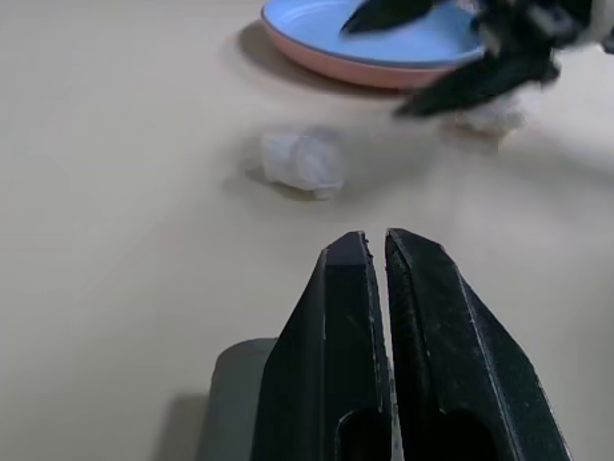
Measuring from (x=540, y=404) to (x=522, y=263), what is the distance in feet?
0.678

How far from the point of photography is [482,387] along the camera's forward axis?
61 millimetres

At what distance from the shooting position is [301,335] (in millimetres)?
69

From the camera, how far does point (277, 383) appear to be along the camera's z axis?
0.212 ft

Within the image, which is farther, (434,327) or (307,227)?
(307,227)

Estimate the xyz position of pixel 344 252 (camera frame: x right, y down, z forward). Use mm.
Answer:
(6, 3, 86)

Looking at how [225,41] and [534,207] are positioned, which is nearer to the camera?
[534,207]

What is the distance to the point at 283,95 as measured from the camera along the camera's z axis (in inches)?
14.30

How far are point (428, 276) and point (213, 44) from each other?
394 mm

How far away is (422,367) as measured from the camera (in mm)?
64

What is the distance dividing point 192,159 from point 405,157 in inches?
4.94

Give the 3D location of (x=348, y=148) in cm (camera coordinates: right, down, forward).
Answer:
(2.5, -5.0, 31.6)

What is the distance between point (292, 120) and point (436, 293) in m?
0.277

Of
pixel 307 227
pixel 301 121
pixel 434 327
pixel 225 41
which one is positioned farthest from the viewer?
pixel 225 41

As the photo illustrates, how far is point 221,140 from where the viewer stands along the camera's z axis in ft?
1.015

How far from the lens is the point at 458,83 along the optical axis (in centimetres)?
25.1

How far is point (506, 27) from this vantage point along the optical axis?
10.07 inches

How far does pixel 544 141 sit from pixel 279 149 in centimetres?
19.2

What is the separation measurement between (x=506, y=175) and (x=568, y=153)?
0.065m

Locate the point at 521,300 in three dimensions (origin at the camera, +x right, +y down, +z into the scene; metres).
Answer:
(0.096, 0.031, 0.232)

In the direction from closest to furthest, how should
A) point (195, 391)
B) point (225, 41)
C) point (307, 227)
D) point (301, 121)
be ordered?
point (195, 391)
point (307, 227)
point (301, 121)
point (225, 41)

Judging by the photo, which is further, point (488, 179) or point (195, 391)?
point (488, 179)

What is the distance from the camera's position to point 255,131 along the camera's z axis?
1.052ft
